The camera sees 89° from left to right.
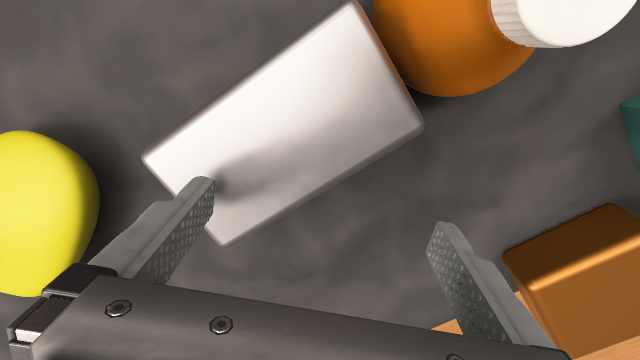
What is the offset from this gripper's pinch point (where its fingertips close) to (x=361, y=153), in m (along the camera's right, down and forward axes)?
(0.018, -0.031, -0.006)

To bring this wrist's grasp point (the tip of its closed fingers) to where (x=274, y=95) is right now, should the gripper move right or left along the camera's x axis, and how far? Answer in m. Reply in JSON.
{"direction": "left", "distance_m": 0.023}

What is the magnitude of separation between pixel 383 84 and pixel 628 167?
185mm

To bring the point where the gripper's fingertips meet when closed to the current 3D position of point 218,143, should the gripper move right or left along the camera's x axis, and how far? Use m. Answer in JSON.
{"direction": "left", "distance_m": 0.052}

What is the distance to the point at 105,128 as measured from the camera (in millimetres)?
208

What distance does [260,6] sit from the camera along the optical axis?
0.586 ft

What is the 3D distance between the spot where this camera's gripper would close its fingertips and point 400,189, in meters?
0.08

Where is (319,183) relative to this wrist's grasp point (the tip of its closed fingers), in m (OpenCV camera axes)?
(-0.003, -0.017, 0.001)

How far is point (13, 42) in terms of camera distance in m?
0.19

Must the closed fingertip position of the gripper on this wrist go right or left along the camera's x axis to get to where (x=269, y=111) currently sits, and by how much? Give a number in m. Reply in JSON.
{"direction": "left", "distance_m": 0.026}

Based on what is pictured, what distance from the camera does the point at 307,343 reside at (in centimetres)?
6.6

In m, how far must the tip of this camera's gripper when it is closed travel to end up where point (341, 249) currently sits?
0.08

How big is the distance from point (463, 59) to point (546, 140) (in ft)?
0.35

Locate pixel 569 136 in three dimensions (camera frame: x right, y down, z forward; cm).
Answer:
(15.5, -2.7, 20.2)

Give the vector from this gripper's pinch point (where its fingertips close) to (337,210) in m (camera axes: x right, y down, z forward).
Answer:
(0.010, 0.003, 0.063)

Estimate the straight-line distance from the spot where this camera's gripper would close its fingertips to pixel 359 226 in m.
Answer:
0.07

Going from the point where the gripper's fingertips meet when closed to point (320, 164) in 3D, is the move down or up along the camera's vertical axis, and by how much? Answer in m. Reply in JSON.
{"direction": "up", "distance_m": 0.026}

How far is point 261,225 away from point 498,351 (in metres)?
0.13

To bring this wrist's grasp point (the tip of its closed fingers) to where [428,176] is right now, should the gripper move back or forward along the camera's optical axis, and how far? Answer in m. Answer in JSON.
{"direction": "forward", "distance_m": 0.051}

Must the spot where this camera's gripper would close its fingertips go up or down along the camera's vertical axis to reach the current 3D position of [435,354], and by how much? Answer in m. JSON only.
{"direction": "down", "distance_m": 0.019}
